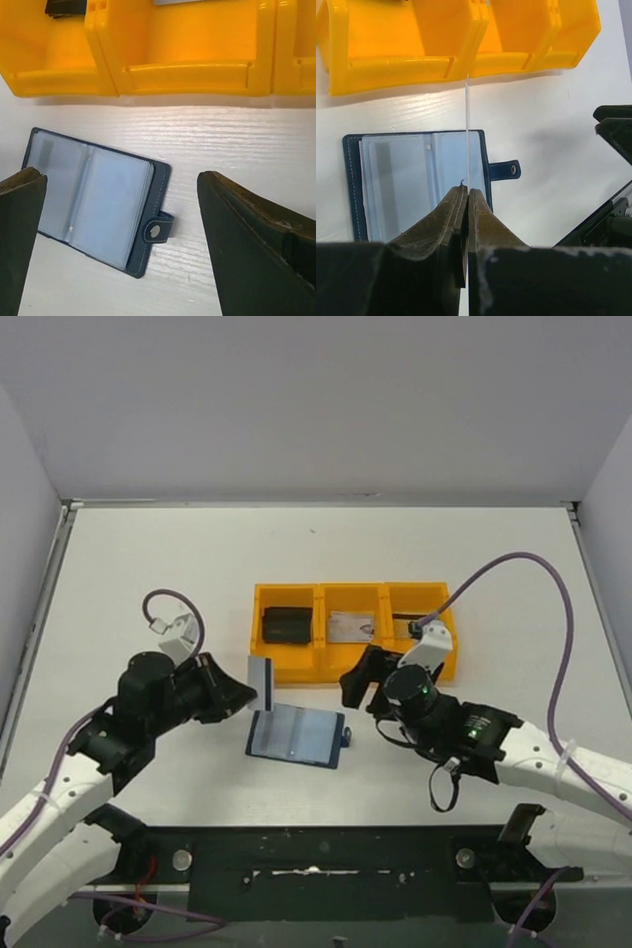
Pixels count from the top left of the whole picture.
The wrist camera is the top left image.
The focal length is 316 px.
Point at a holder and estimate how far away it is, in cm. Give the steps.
Location: (99, 196)
Edge pixels: (81, 252), (110, 148)
Size in the image = √((110 - 81)² + (252 - 148)²) = 108 px
Physical size ≈ 10.0 cm
Depth = focal length · physical size / size in the image = 316 · 10.0 / 108 = 29.3 cm
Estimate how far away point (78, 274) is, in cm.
29.7
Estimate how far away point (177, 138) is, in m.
0.272
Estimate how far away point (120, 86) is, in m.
0.257
